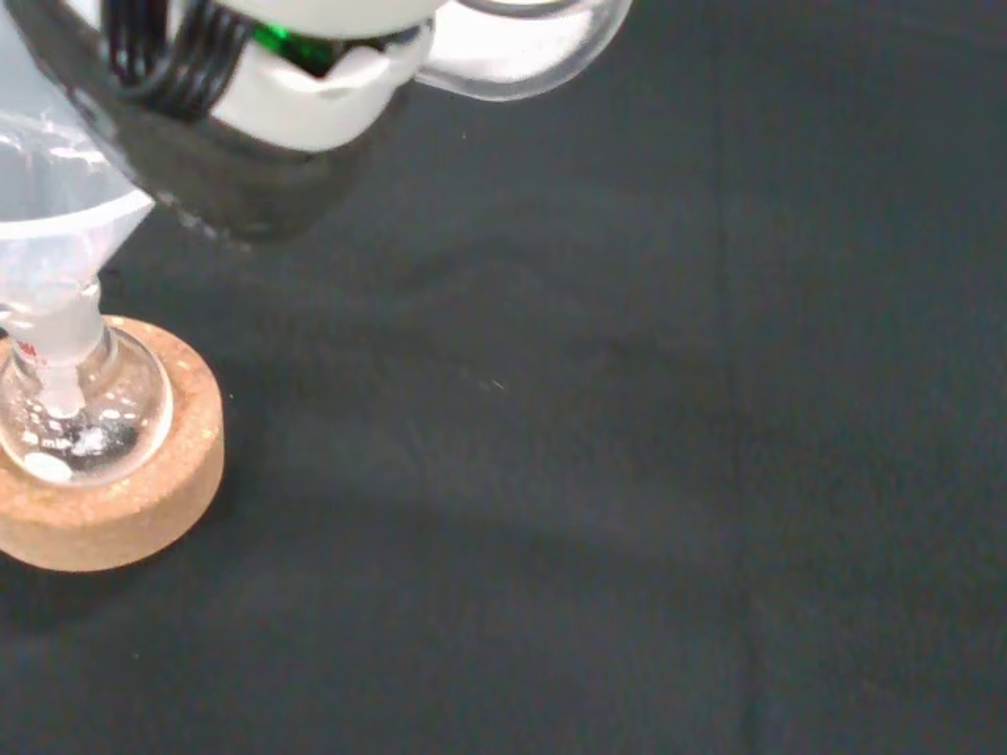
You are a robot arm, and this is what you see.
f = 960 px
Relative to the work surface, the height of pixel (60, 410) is 5.5 cm.
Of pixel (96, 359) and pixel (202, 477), pixel (96, 359) is higher.
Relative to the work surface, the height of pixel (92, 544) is 1.8 cm.
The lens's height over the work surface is 29.4 cm.
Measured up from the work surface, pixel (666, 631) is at 0.0 cm.
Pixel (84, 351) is 7.4 cm above the work surface.
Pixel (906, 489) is 0.0 cm above the work surface.
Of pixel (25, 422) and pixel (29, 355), pixel (29, 355) is higher.
